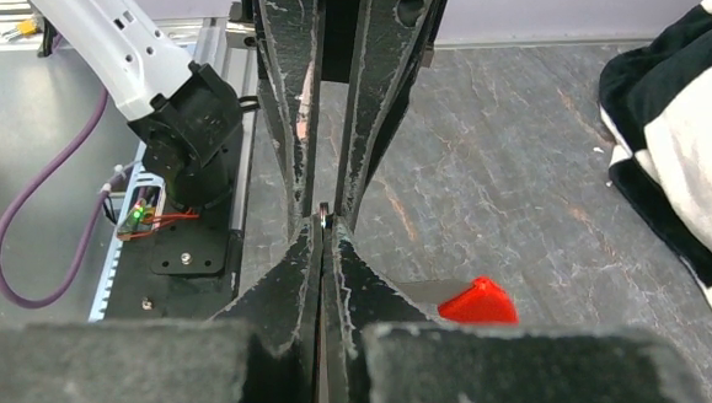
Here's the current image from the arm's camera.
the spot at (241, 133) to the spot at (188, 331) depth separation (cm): 56
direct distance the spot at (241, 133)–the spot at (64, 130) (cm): 21
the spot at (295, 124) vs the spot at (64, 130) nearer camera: spot at (295, 124)
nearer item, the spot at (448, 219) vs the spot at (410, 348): spot at (410, 348)
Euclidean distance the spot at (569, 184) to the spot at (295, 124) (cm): 48
